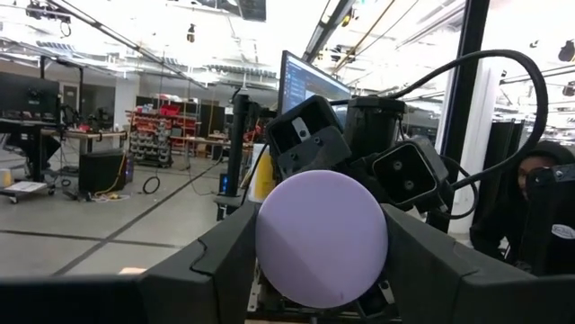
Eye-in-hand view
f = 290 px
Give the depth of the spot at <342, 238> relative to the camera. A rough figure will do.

The depth is 9 centimetres.

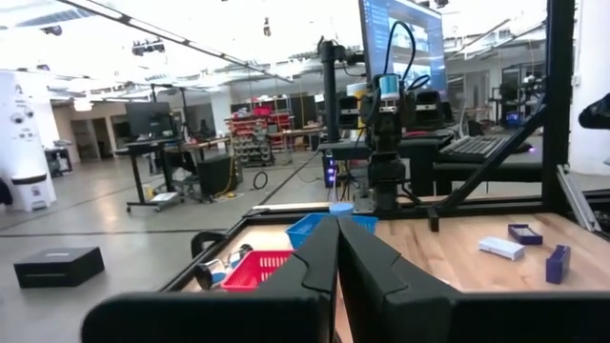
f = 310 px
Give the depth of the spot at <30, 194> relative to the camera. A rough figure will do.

The depth is 349 centimetres.

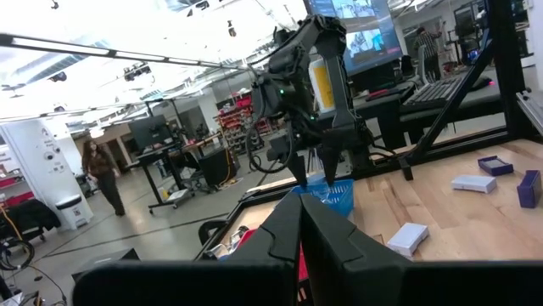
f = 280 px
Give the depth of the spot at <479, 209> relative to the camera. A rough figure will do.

The depth is 41 centimetres.

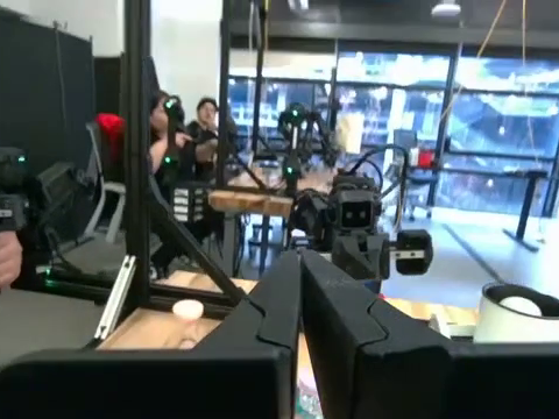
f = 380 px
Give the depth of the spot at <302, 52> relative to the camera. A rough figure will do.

The depth is 392 centimetres.

